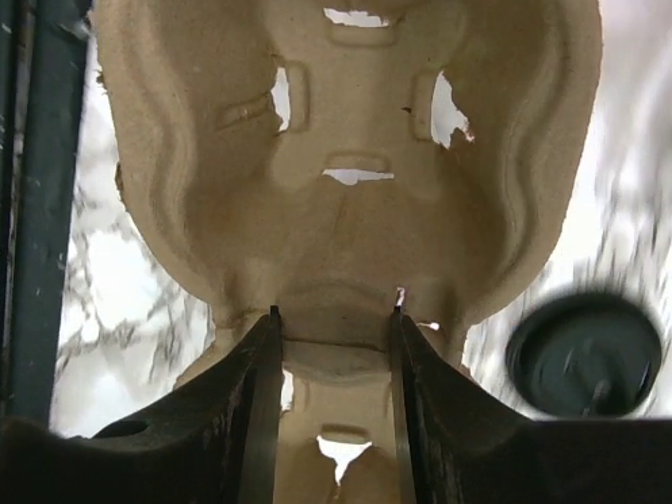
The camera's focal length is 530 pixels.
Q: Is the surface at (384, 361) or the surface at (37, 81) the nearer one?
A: surface at (384, 361)
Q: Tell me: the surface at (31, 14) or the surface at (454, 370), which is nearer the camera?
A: surface at (454, 370)
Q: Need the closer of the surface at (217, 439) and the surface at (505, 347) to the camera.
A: surface at (217, 439)
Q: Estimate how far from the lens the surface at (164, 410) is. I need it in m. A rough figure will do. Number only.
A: 0.09
